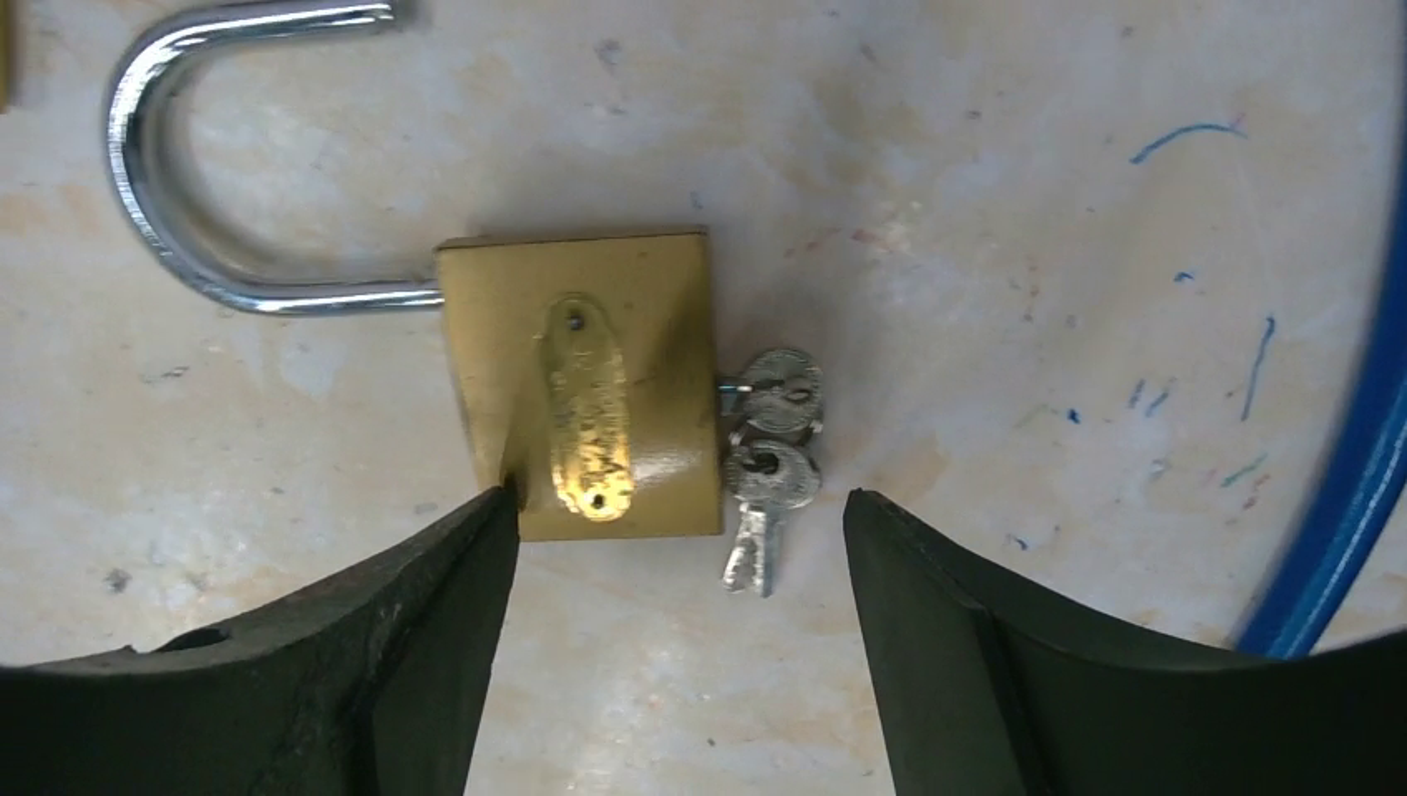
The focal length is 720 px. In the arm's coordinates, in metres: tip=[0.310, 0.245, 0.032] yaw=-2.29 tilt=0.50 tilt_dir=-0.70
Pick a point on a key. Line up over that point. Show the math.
Key: pixel (769, 471)
Spot straight below the gripper: (685, 494)
Gap right in the picture ≈ 0.019 m
Gap up in the picture ≈ 0.002 m
Picture right, in the arm's axes = (cos(yaw), sin(yaw)) = (cos(-2.29), sin(-2.29)) = (-0.659, -0.752)
Picture up, in the arm's axes = (-sin(yaw), cos(yaw)) = (0.752, -0.659)
Move = gap right × picture right + gap up × picture up = 0.019 × (-0.659, -0.752) + 0.002 × (0.752, -0.659) = (-0.011, -0.016) m
Target = tip + move = (0.310, 0.245) + (-0.011, -0.016) = (0.299, 0.229) m
Distance to move = √((-0.011)² + (-0.016)²) = 0.019 m
Lined up already (within 0.02 m)? 0.019 < 0.02, so yes
